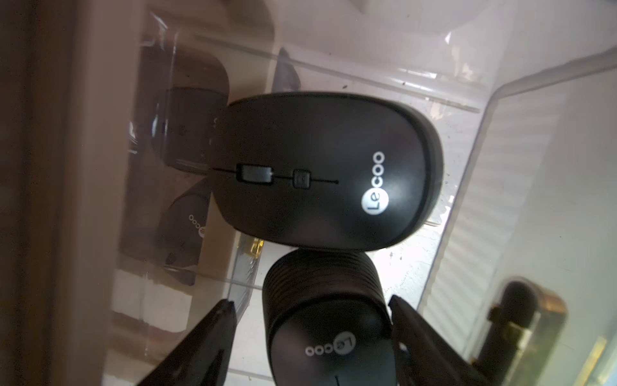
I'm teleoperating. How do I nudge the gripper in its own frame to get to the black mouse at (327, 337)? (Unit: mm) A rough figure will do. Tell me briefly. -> Shift 7 millimeters right, 2 millimeters down and 9 millimeters back.
